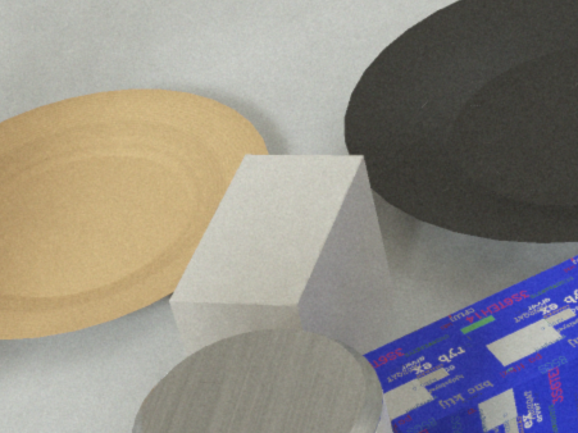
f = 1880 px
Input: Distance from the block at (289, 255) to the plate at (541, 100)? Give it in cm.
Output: 20.4
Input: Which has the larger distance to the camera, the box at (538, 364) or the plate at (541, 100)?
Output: plate
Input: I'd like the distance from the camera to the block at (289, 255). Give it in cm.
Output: 65.9
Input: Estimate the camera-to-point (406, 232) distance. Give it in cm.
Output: 77.1
